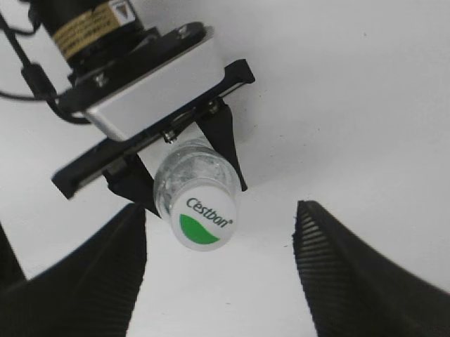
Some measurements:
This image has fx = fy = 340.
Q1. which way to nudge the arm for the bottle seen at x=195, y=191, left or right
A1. left

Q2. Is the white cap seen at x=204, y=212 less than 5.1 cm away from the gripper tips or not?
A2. yes

